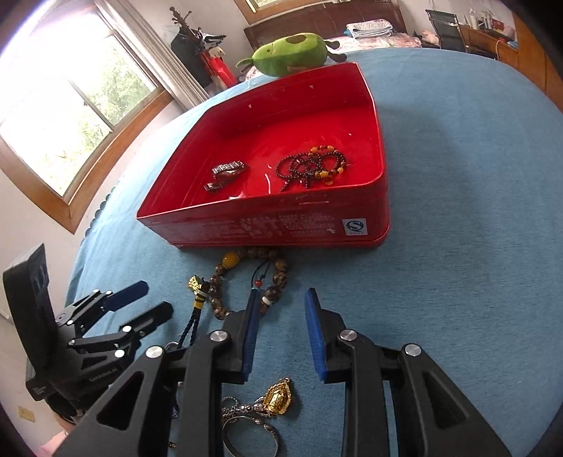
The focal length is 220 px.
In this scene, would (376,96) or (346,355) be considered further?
(376,96)

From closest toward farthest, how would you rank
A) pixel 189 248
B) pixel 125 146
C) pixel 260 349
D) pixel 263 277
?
pixel 260 349, pixel 263 277, pixel 189 248, pixel 125 146

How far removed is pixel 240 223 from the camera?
161mm

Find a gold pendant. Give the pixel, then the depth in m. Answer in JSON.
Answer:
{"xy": [278, 399], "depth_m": 0.122}

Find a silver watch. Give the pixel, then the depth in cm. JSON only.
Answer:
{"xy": [227, 173], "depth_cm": 25.7}

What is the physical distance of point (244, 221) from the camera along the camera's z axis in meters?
0.16

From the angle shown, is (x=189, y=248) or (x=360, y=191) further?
(x=189, y=248)

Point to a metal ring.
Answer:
[252,436]

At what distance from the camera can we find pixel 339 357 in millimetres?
70

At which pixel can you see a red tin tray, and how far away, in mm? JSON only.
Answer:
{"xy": [282, 225], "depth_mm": 151}

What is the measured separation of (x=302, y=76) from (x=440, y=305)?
0.30 meters

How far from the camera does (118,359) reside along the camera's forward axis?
0.10m

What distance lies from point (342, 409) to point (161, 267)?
10.04 inches

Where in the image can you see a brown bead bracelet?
(246, 278)

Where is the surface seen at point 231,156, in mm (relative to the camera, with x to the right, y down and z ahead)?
(-77, -127, 307)

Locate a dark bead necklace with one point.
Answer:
(311, 168)

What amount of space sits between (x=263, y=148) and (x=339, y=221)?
0.20 metres

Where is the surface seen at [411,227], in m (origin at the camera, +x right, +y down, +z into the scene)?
(0.102, -0.009, 0.147)

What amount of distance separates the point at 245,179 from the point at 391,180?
170 mm

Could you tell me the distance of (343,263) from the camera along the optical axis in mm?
158

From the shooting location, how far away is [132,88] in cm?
123.0

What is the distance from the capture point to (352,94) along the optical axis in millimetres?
235

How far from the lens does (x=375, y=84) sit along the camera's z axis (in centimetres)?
26.4
